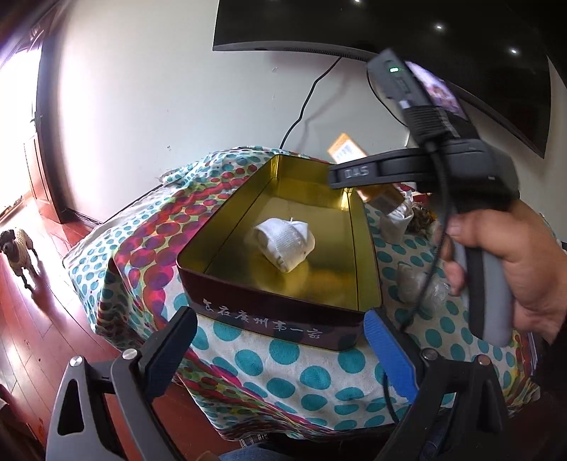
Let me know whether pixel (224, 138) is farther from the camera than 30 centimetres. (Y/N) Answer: Y
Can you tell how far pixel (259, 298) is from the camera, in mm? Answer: about 139 millimetres
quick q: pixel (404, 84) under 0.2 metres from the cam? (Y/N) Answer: Y
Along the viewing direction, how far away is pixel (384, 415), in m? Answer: about 0.136 metres
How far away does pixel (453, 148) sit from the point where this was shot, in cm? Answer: about 7.8 centimetres
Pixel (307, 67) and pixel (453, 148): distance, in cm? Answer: about 51.8 centimetres
